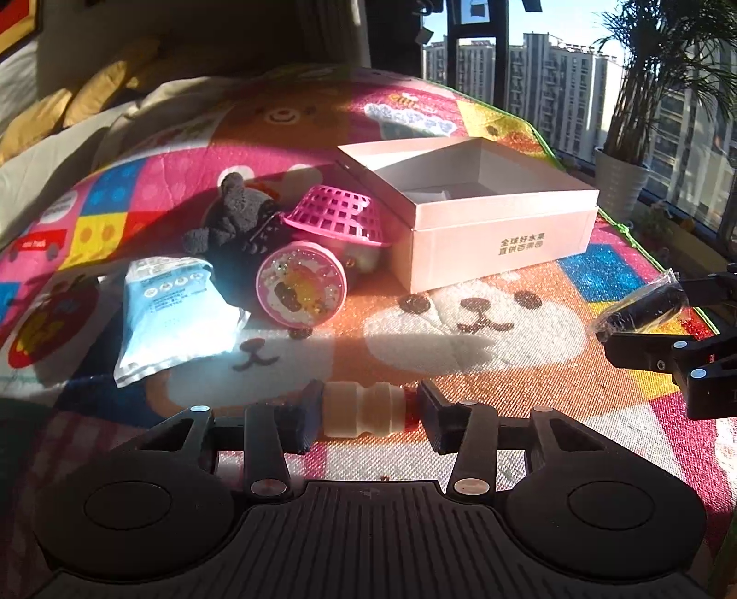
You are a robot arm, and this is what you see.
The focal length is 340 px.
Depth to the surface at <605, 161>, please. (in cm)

In camera coordinates, the surface at <605, 161> has a depth of 129.2 centimeters.

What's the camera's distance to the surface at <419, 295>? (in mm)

The distance between the lens and the surface at <419, 295> is 246 millimeters.

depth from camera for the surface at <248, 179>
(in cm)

The surface at <248, 179> sits 39.7 centimeters from the camera.

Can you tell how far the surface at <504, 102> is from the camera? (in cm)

Looking through the camera, the surface at <504, 102> is about 226.5 centimeters away.

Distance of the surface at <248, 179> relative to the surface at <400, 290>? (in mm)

In the real scene, the surface at <400, 290> and the surface at <248, 179> are separated by 271 millimeters, point to point.

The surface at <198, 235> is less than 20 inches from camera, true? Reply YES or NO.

YES.

